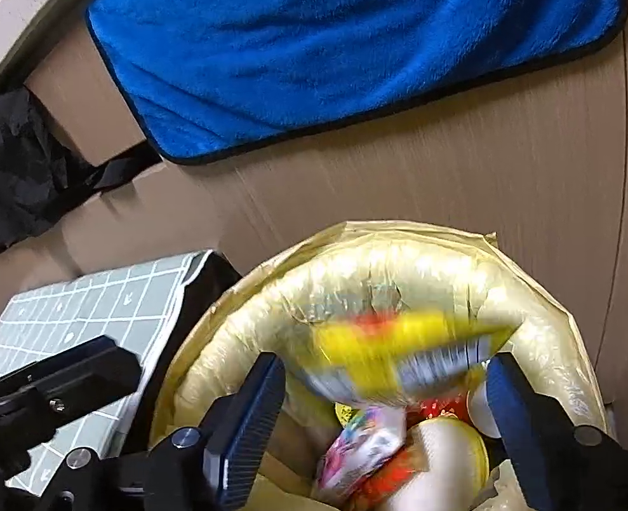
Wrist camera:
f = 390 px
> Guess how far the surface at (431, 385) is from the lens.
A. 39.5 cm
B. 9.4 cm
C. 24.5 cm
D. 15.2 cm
C. 24.5 cm
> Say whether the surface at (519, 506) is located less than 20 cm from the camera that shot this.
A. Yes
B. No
A. Yes
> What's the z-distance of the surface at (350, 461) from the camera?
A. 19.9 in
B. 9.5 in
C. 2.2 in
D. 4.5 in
B. 9.5 in
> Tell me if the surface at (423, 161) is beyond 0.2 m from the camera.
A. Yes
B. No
A. Yes
